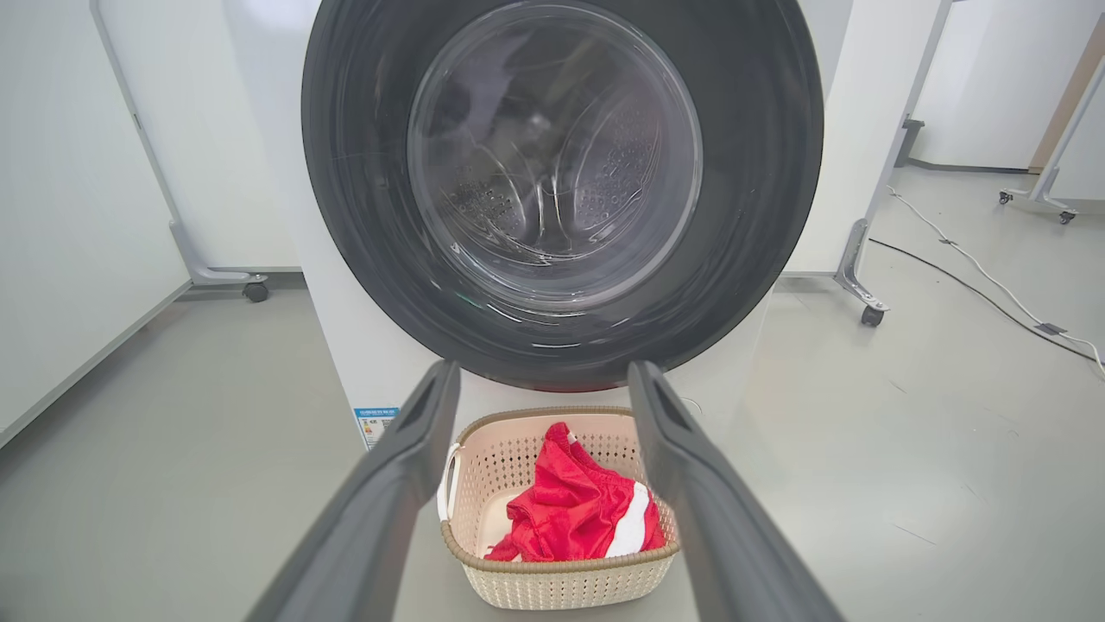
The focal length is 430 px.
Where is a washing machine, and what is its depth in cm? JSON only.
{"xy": [542, 154], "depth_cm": 47.9}
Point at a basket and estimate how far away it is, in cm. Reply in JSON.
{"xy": [493, 454], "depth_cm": 59.5}
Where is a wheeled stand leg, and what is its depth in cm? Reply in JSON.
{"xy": [846, 273], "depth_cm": 115.9}
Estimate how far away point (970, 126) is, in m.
2.686
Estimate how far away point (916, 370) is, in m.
0.900
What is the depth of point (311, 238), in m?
0.483
